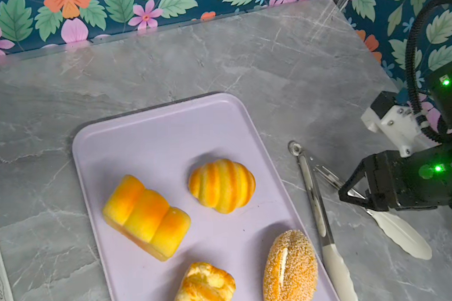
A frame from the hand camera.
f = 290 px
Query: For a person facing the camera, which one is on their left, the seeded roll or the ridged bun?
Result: the seeded roll
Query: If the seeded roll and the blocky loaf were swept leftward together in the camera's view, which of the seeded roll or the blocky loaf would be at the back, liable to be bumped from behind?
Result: the seeded roll
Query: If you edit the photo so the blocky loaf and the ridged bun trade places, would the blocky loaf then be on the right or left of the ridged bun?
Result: right
